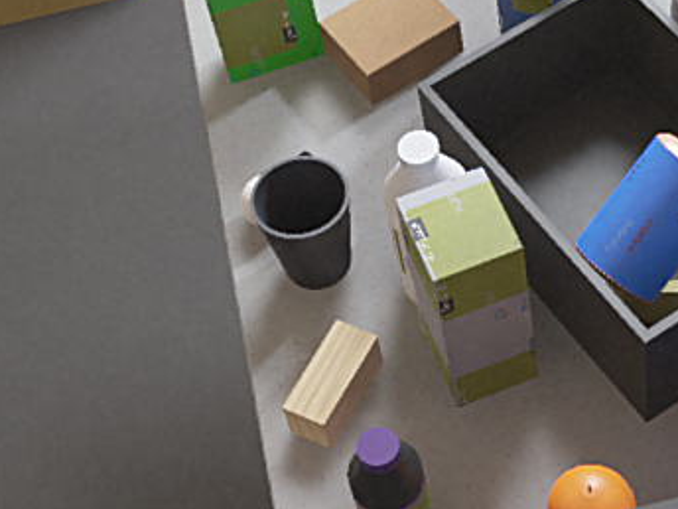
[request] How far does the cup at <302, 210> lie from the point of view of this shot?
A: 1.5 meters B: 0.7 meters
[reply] A
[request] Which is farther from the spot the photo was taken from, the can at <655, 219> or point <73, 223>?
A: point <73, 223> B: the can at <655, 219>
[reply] A
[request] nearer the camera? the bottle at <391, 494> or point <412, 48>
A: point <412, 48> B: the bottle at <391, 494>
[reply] B
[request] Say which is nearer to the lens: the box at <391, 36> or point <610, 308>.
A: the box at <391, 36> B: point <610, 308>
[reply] B
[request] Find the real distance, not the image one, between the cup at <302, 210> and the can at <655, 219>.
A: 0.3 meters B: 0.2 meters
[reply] A
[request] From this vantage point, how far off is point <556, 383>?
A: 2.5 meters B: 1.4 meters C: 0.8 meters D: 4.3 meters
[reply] B
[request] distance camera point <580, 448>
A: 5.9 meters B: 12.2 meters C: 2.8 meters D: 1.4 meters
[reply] D
